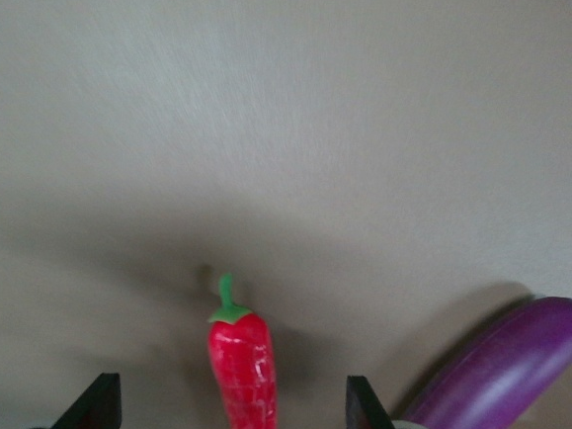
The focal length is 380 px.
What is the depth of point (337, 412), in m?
0.220
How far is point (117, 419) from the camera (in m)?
0.147
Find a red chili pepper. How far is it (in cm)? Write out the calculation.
Position in the image: (239, 340)
Endpoints: (215, 376), (274, 369)
Size in pixels = √((274 − 215)² + (376 − 369)²) = 59 px
Real size ≈ 2.9 cm
Depth = focal length × real size ÷ size in pixels = 380 × 2.9 ÷ 59 = 18.7 cm
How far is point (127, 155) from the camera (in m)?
0.180
